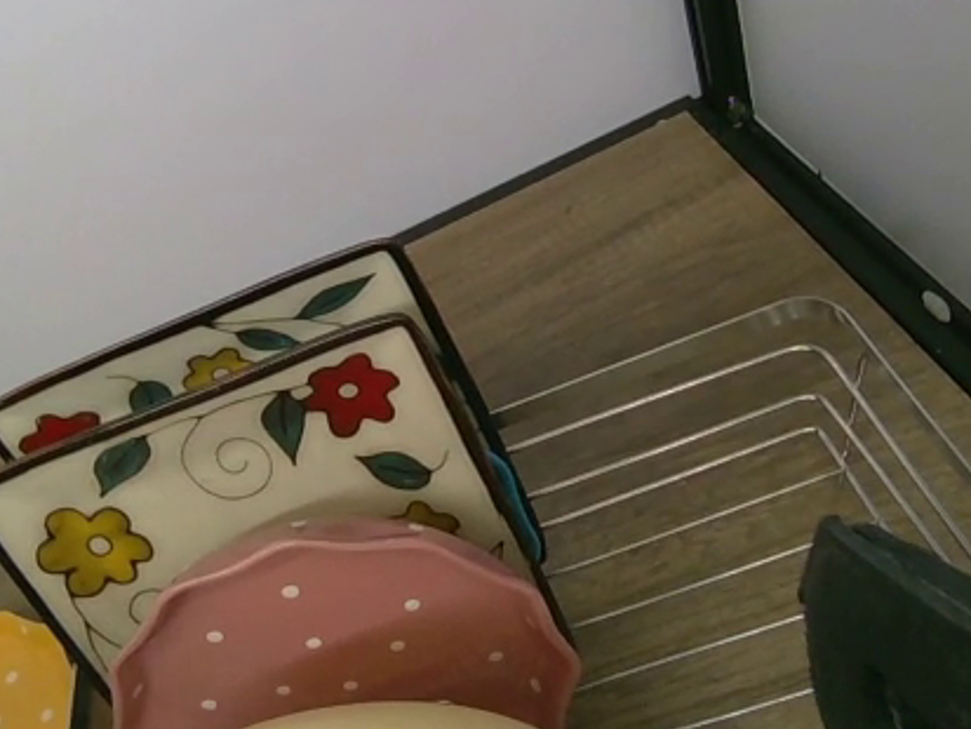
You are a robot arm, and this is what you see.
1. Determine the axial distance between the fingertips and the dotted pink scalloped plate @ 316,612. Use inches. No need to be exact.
Roughly 8 in
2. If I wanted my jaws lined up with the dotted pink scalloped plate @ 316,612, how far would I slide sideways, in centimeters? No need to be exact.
Left by 2 cm
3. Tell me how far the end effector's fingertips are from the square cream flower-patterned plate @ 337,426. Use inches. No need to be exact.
Roughly 11 in
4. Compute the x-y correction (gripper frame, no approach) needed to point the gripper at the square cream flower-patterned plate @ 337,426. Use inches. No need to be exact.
Left by 1 in / down by 6 in
